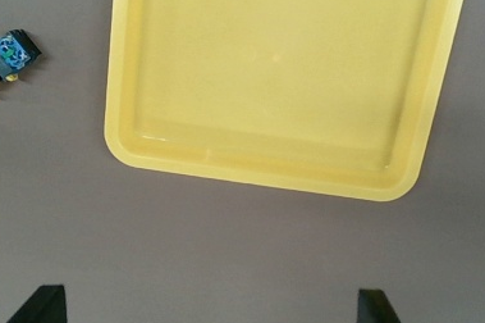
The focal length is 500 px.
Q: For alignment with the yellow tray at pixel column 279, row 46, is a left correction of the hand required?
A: No.
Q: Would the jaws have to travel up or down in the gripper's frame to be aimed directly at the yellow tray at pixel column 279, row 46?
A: up
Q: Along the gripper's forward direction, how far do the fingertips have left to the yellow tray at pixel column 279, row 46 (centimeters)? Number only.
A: 36.2
